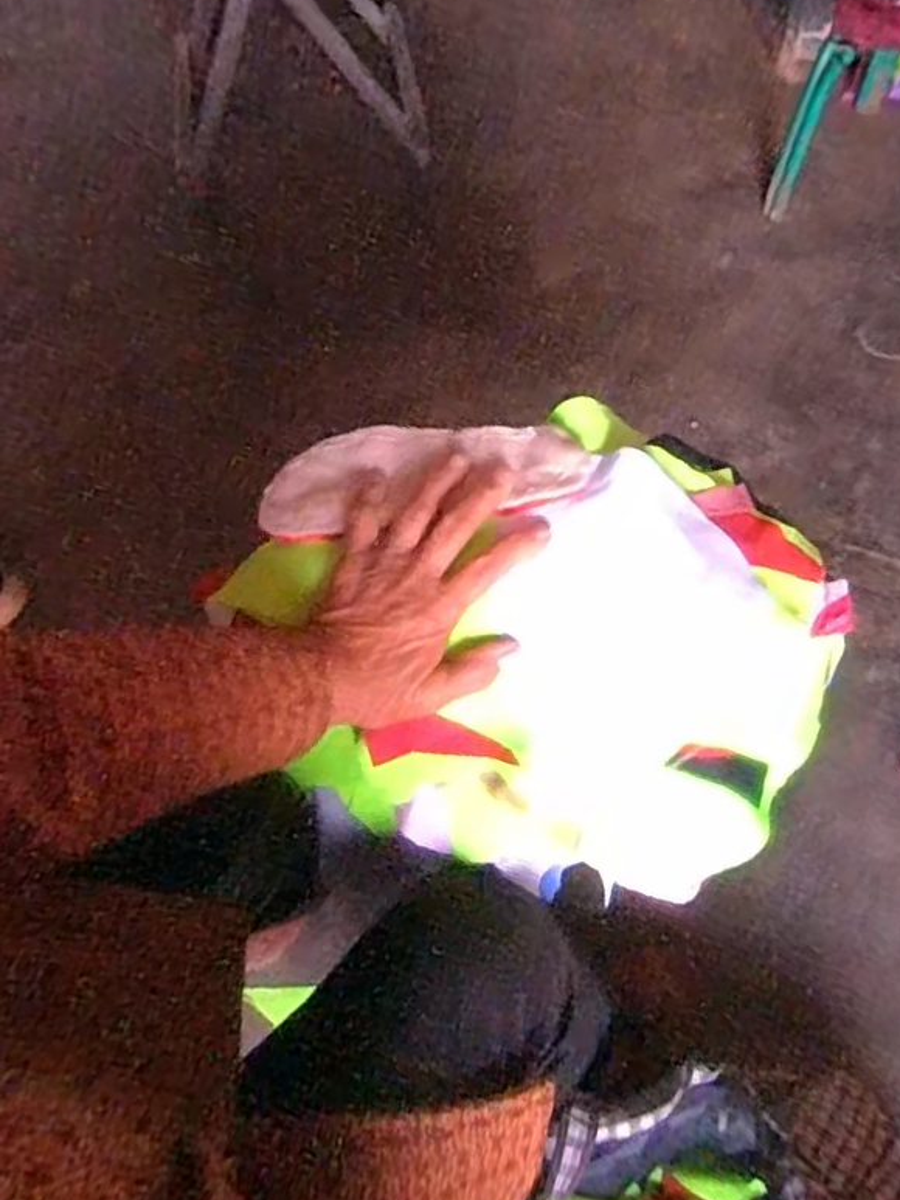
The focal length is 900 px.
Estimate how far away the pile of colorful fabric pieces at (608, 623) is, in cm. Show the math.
Edge pixels: (206, 615), (853, 615)
True size ≈ 38.9 cm
Size in the image = 853 − 206 = 647 px
Distance from the camera = focal length × true size / size in the image = 900 × 38.9 / 647 = 54.1 cm
